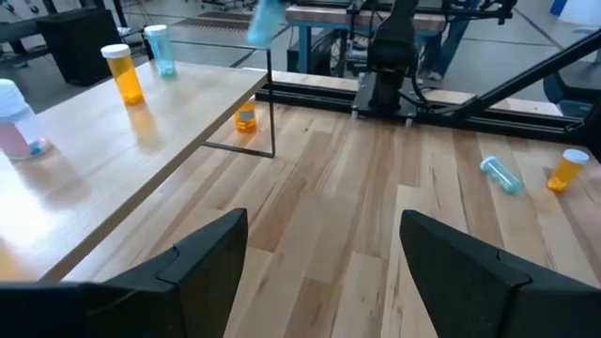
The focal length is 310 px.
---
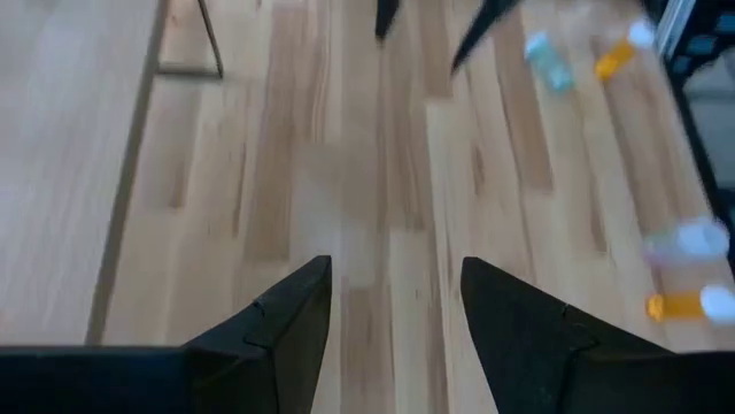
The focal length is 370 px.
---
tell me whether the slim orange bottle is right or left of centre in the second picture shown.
right
